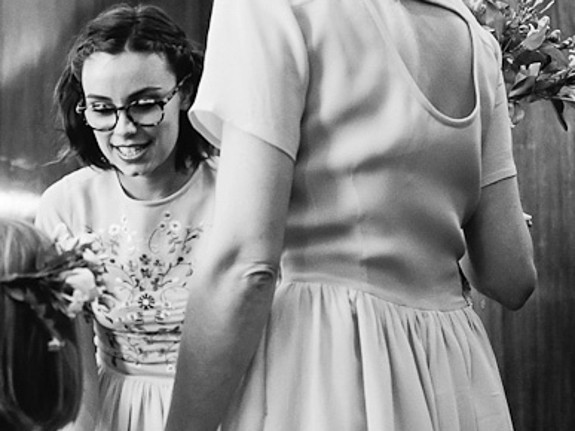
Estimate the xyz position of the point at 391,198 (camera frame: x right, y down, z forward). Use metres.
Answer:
(0.13, -0.02, 1.75)

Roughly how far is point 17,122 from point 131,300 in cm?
206

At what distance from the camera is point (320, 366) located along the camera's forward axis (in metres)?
1.70

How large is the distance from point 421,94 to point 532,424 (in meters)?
1.97

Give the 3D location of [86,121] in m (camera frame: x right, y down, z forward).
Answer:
(-0.40, -0.19, 2.78)

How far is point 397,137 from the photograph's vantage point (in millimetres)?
1737

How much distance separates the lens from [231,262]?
1646mm

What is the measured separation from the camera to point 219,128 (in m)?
1.75

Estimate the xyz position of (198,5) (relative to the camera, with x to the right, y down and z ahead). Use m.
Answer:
(-0.31, -0.74, 4.97)

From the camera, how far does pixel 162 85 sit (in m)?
2.75

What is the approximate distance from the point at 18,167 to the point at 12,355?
300cm

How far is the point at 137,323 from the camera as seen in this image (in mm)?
2678

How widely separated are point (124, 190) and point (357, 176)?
1.19 meters

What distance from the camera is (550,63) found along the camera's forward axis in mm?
2801

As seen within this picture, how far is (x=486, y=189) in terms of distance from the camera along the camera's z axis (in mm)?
1985

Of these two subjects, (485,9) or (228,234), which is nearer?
(228,234)

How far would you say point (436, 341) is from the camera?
1784 mm

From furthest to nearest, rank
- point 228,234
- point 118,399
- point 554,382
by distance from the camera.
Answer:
1. point 554,382
2. point 118,399
3. point 228,234

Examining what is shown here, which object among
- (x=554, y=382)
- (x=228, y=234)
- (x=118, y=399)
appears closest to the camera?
(x=228, y=234)

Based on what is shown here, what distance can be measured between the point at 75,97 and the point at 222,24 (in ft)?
3.74

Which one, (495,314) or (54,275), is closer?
(54,275)

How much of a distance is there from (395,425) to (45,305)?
17.5 inches

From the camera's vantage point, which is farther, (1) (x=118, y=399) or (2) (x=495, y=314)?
(2) (x=495, y=314)
